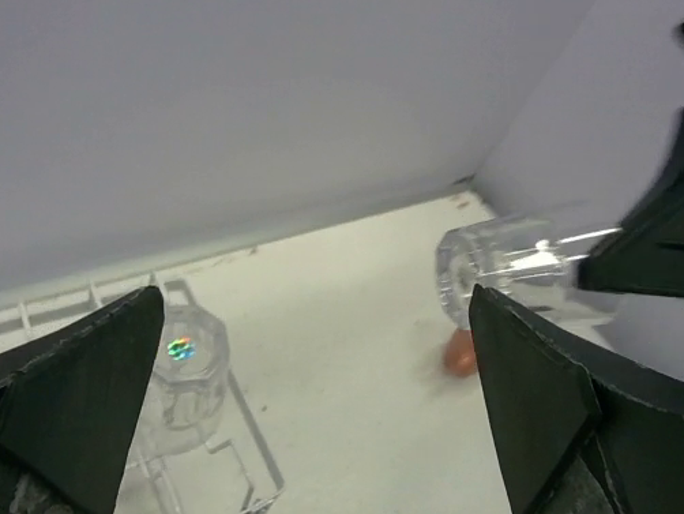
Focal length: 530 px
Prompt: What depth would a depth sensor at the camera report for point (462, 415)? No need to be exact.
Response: Roughly 66 centimetres from the viewpoint.

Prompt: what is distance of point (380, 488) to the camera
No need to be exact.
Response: I'd say 57 centimetres.

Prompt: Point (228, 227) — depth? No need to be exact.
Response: Point (228, 227) sits about 72 centimetres away.

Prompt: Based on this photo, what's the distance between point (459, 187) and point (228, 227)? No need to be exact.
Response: Somewhere around 47 centimetres.

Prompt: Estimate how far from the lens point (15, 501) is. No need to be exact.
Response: It's roughly 8 centimetres from the lens.

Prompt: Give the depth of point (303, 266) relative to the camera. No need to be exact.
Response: Maybe 73 centimetres.

